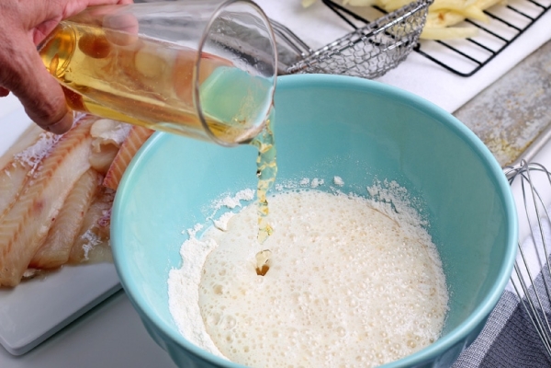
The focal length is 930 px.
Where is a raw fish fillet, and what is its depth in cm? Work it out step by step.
Position in the image: (67, 223)
Opposite edges: (43, 268), (95, 171)
Span in the image = √((95 − 43)² + (268 − 171)²) = 110 px
True span ≈ 8.4 cm
Depth = focal length × true span ÷ span in the image = 930 × 8.4 ÷ 110 = 71.0 cm
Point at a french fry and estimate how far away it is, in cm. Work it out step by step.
Position in the image: (448, 32)
Opposite edges: (421, 34), (477, 31)
Span in the image = √((477 − 421)² + (34 − 31)²) = 56 px
True span ≈ 5.6 cm
Depth = focal length × true span ÷ span in the image = 930 × 5.6 ÷ 56 = 93.0 cm
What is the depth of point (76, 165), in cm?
74.2
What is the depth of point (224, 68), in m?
0.56
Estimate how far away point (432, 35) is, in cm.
90.3
